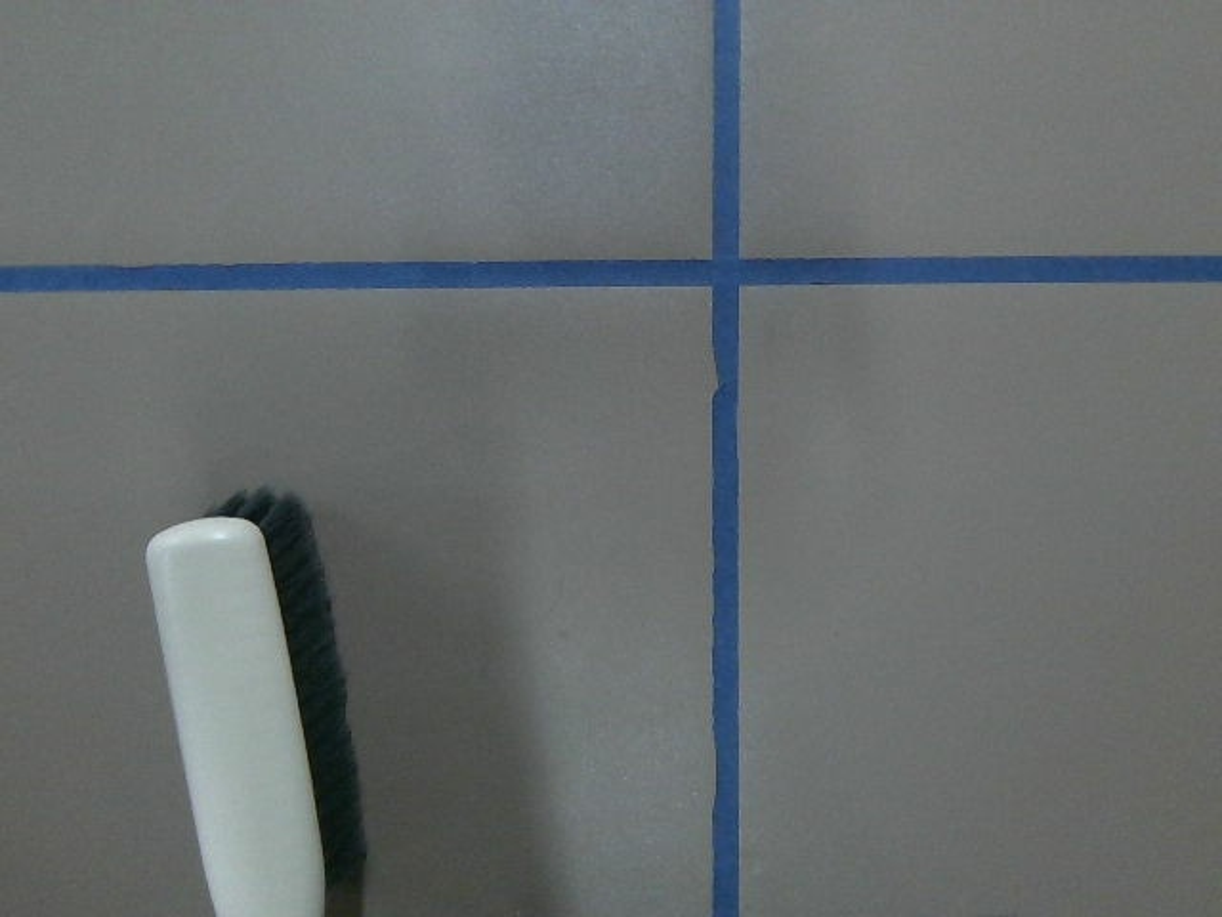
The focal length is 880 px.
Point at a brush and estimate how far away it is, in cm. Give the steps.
Position in the image: (235, 574)
Opposite edges: (175, 723), (344, 692)
Apparent size = sqrt((344 - 175)^2 + (723 - 692)^2) = 172 px
Real size ≈ 6.2 cm
Depth = focal length * real size / apparent size = 880 * 6.2 / 172 = 31.7 cm
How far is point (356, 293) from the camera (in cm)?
33.4
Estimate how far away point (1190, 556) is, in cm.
33.8
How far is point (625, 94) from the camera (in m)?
0.330
